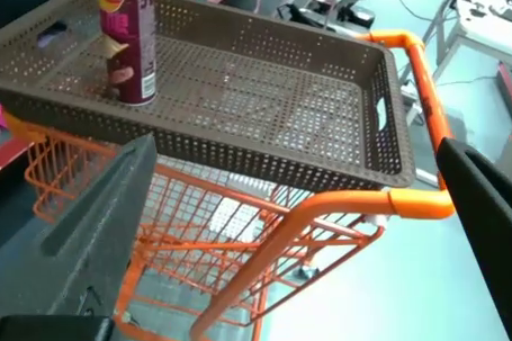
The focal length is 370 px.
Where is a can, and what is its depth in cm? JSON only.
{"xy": [127, 28], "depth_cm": 45.0}
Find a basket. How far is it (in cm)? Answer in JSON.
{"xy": [252, 79], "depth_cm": 62.1}
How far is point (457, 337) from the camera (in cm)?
129.5
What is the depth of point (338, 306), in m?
1.266
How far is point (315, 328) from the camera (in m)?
1.194
